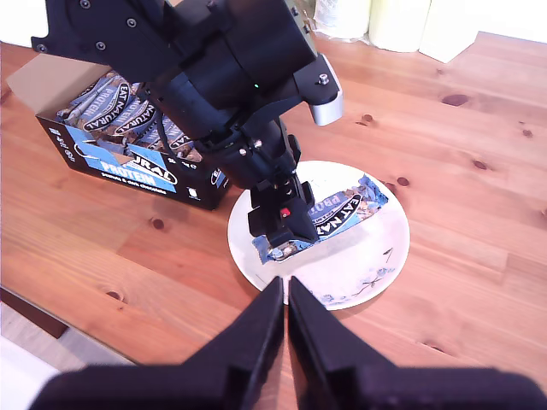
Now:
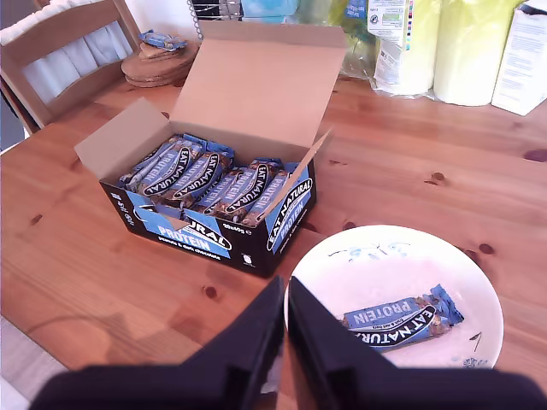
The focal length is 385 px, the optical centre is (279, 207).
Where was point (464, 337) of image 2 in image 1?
[380, 250]
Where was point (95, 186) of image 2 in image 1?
[29, 122]
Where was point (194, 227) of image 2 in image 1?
[138, 162]
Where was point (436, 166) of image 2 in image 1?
[366, 109]
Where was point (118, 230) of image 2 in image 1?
[57, 166]
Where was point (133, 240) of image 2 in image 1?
[75, 176]
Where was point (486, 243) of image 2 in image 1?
[404, 176]
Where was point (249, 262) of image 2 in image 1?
[194, 195]
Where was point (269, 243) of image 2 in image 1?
[213, 178]
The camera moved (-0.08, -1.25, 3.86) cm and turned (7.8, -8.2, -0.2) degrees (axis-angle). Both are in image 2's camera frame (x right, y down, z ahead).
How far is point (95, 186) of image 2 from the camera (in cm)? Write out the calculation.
In image 1: (29, 122)
Lens distortion: small
With the camera's turn undone = (29, 122) rotated by (-7.8, 8.2, 0.2) degrees = (105, 179)
Disparity in x = 105 - 95 = 10 px
Pixels from centre = 105 - 279 = -174 px
Depth = (focal length * move right - pixels from centre * move ahead) / disparity = (385 * (-0.08) - (-174) * 3.86) / 10 = (-30.8 - (-671.64)) / 10 = 640.84 / 10 = 64.1 cm
